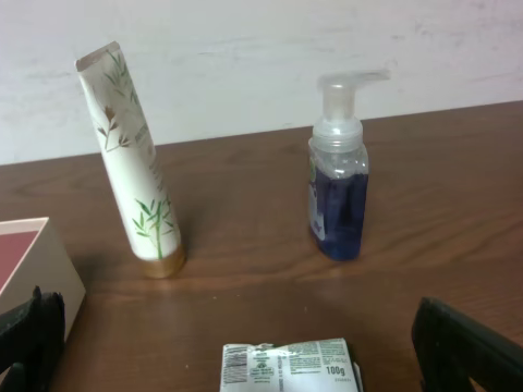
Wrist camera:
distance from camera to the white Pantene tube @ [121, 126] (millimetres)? approx. 268mm
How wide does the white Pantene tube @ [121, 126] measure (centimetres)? approx. 4.3cm
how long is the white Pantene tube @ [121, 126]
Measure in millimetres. approx. 208mm
